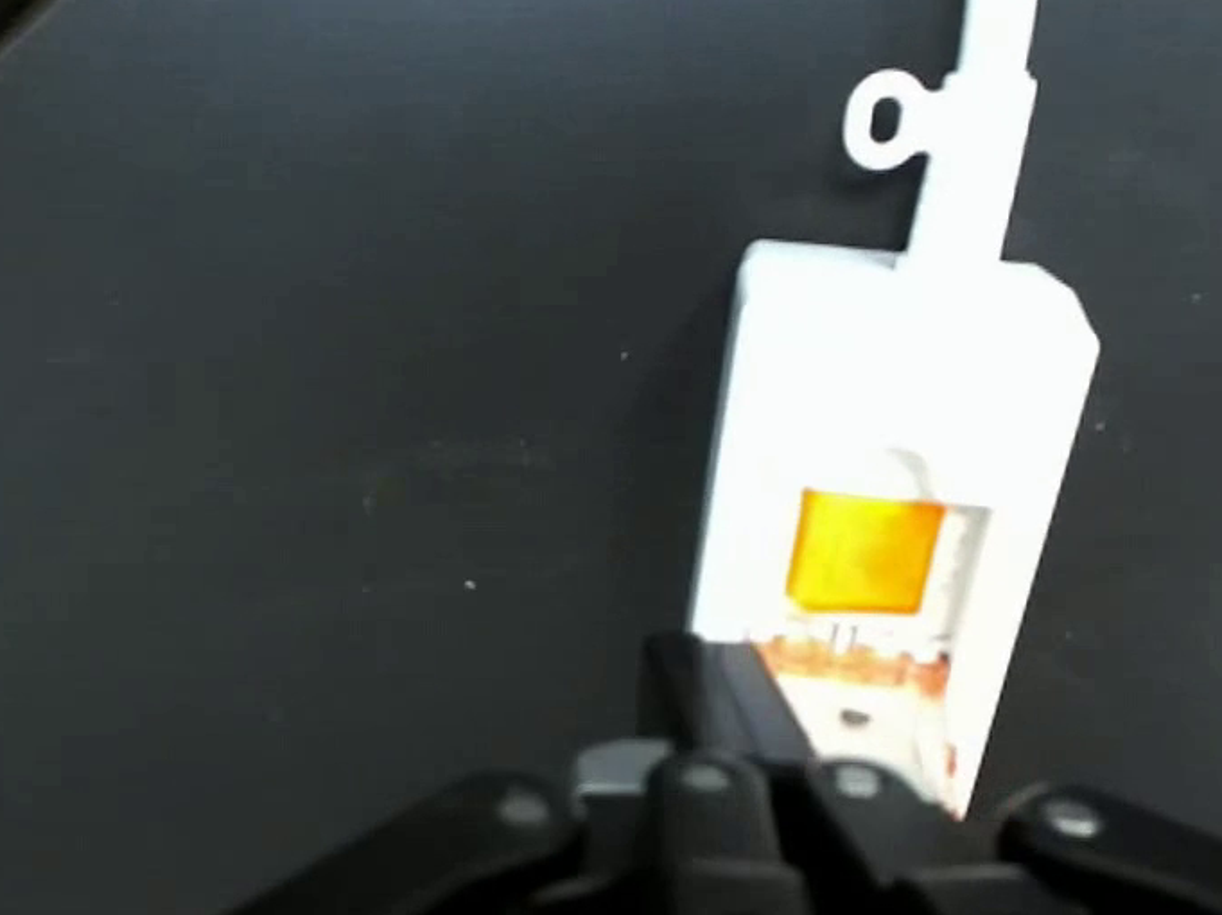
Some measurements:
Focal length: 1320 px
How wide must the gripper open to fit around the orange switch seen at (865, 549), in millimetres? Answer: 21 millimetres.
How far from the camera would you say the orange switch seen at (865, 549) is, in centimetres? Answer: 20.5 centimetres.
